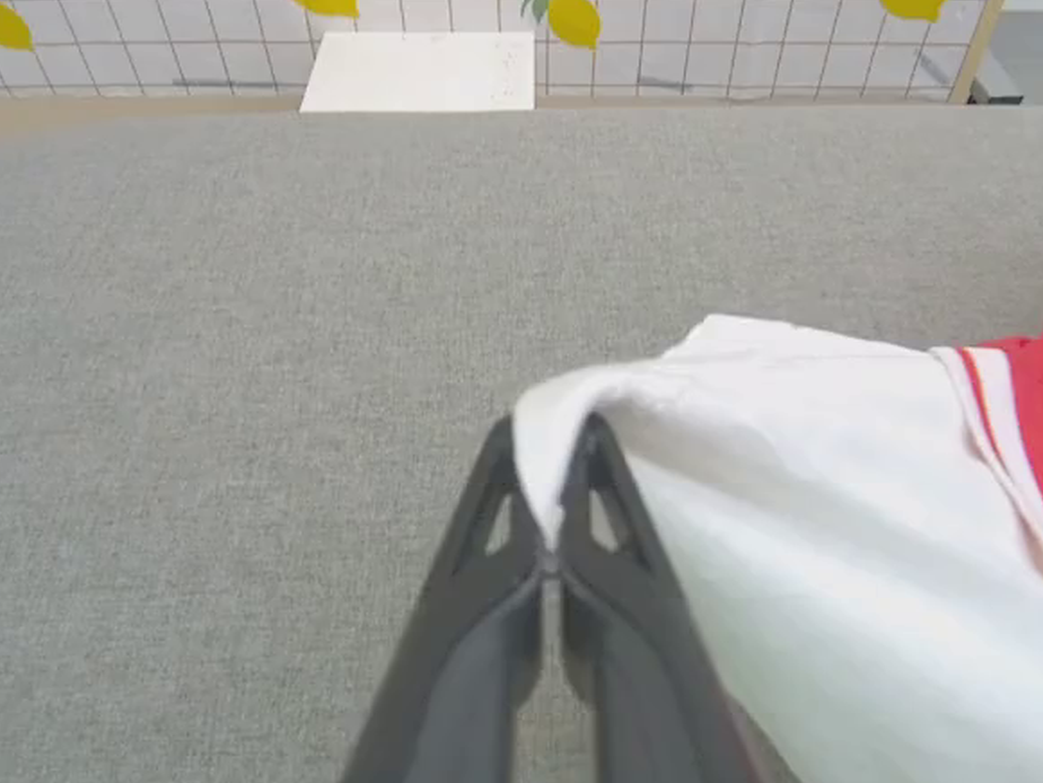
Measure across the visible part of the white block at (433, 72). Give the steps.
True size ≈ 22.5 cm
Edge pixels: (311, 72), (534, 72)
Size in pixels = 534 - 311 = 223 px
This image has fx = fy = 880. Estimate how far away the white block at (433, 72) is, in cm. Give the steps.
Distance from the camera = focal length × true size / size in pixels = 880 × 22.5 / 223 = 88.8 cm
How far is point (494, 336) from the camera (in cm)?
32.4
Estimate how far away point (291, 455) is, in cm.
29.4
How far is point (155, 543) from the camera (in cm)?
27.7
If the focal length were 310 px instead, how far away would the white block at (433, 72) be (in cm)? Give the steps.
Distance from the camera = focal length × true size / size in pixels = 310 × 22.5 / 223 = 31.3 cm
